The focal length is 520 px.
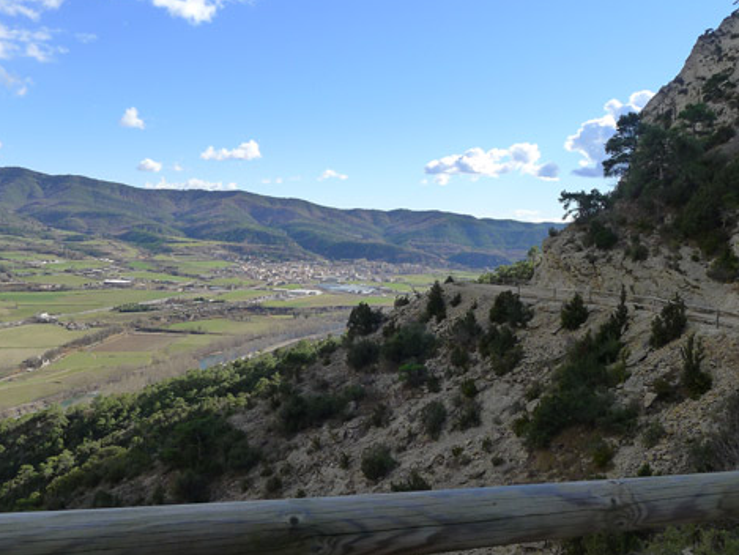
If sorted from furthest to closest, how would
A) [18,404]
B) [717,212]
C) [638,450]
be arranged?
[18,404], [717,212], [638,450]

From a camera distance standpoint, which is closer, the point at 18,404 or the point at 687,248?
the point at 687,248

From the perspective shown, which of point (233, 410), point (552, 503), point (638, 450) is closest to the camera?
point (552, 503)

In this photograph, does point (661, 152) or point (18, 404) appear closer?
point (661, 152)

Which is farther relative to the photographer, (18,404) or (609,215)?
(18,404)

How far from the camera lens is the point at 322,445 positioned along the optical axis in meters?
18.4

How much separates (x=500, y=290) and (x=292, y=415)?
12.3 metres

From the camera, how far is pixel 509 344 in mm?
19567

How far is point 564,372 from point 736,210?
11653 mm

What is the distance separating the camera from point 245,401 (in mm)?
26717

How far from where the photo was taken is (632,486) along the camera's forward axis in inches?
68.2

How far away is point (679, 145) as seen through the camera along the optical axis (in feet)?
81.8

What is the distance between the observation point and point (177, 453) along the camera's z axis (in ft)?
66.2

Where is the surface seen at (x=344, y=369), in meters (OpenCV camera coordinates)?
(-1.21, 4.50, 25.21)

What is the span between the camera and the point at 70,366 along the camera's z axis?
76.3 meters

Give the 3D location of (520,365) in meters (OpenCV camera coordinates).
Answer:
(5.33, 3.09, 18.13)

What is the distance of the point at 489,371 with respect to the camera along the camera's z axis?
18.8m

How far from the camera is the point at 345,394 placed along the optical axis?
70.3 ft

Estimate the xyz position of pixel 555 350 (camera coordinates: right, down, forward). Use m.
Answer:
(6.57, 2.60, 18.19)

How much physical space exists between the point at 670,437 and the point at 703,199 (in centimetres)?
1510

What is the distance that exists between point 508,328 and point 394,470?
857 centimetres

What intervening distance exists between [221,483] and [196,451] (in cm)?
214

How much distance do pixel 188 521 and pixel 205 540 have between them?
0.07 meters
